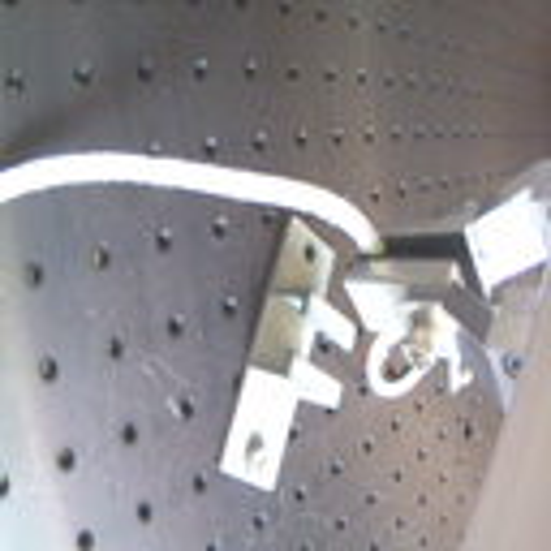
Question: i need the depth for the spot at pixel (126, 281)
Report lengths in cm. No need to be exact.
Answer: About 16 centimeters.

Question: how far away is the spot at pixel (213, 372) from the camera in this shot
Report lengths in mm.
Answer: About 179 millimeters.

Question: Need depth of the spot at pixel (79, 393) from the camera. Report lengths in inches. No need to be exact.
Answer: About 6 inches.

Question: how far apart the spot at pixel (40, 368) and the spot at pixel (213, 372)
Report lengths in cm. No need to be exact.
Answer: About 7 centimeters.

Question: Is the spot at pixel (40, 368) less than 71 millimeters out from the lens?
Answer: No.

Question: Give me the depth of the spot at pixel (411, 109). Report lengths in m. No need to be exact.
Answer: About 0.27 meters.

